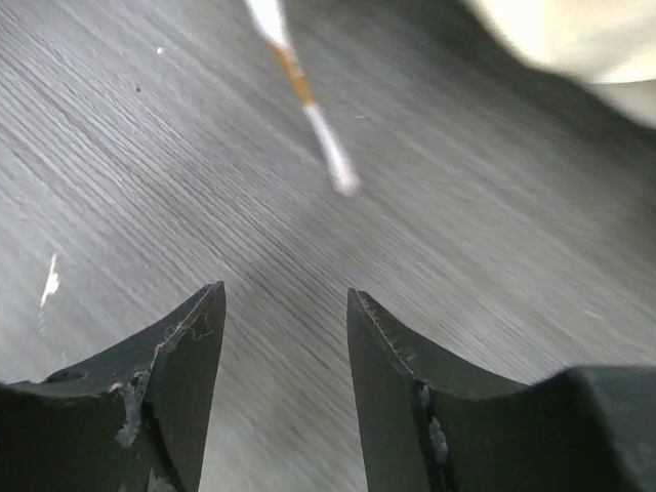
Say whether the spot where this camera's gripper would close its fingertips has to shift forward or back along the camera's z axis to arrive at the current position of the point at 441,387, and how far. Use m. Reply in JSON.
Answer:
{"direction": "back", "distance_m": 0.082}

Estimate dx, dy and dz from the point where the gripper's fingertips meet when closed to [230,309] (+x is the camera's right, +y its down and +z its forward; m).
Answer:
(-0.028, 0.011, 0.045)

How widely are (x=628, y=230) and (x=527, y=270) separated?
0.05 m

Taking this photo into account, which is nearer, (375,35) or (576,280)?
(576,280)

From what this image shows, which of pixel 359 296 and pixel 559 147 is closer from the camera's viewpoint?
pixel 359 296

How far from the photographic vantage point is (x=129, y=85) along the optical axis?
215mm

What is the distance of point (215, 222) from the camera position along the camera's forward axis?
0.20 m

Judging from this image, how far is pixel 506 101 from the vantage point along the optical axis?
22.3 centimetres

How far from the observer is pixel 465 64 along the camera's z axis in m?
0.23

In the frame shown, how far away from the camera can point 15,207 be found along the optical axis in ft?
0.65

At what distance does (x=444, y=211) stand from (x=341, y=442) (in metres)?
0.11

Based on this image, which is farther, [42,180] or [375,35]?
[375,35]

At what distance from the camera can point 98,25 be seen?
0.22 meters

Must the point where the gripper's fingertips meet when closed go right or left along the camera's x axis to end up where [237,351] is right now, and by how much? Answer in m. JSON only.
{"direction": "left", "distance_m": 0.024}

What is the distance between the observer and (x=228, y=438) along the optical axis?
7.15 inches

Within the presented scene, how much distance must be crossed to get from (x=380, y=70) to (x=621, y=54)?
0.385 ft

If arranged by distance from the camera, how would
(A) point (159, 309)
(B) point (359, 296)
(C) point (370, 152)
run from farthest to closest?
(C) point (370, 152), (A) point (159, 309), (B) point (359, 296)

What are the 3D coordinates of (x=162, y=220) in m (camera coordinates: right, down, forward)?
(-0.077, -0.012, 0.200)

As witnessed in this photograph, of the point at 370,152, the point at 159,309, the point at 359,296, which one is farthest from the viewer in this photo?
the point at 370,152

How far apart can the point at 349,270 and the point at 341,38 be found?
119 mm

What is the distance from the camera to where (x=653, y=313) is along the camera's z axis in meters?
0.20

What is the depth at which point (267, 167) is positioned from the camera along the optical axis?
0.21m

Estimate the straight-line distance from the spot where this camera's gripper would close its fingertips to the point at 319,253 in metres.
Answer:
0.06

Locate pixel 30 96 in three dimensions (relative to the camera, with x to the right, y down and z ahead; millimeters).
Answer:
(-150, -75, 211)

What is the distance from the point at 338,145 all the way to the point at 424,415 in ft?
0.55

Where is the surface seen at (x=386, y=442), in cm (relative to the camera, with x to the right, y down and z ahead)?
(1.1, 3.8, 8.5)

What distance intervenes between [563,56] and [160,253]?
6.65 inches
